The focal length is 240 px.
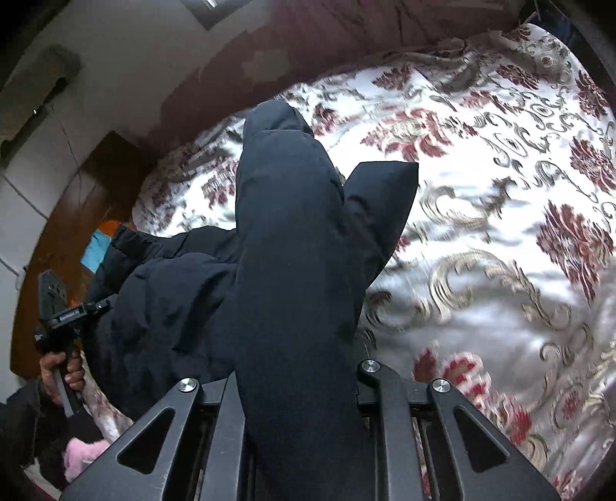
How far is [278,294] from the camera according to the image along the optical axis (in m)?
0.087

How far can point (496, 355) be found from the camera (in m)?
0.149

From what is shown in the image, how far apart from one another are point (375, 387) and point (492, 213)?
246 millimetres

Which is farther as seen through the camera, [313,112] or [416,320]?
[313,112]

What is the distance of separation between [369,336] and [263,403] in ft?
0.542

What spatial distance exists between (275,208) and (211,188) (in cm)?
50.0

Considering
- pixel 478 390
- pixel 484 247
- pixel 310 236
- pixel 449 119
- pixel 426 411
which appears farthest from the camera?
pixel 449 119

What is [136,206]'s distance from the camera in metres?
1.020

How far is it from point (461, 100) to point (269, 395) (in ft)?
2.008

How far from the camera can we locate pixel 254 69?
2.450ft

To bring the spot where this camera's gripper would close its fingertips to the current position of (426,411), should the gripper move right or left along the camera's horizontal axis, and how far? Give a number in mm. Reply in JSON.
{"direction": "right", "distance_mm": 39}

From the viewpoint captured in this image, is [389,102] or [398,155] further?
[389,102]

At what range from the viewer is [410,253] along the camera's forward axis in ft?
0.744

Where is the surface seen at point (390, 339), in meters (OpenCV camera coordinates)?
(0.072, 0.072, 0.196)

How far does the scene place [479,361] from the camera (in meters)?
0.155

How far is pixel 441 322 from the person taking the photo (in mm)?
186

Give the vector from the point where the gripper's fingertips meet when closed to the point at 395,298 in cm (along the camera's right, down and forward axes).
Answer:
(7.8, 0.1, 8.1)

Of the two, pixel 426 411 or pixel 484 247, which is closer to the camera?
pixel 426 411

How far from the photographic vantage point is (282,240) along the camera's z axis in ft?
0.323

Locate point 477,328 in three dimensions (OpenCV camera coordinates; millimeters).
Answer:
(151, 63, 169)

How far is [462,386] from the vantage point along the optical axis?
0.151 metres

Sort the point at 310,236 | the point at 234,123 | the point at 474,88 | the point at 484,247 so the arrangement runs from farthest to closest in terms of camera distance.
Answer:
the point at 234,123
the point at 474,88
the point at 484,247
the point at 310,236

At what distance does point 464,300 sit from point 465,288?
0.037 feet

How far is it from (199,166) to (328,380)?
0.942 meters

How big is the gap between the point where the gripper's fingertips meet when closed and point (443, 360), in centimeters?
13.3

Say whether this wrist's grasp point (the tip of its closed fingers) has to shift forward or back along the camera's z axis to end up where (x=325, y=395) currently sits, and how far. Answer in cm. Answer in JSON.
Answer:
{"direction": "back", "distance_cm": 6.2}

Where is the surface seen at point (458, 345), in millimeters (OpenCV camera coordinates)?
(131, 77, 170)
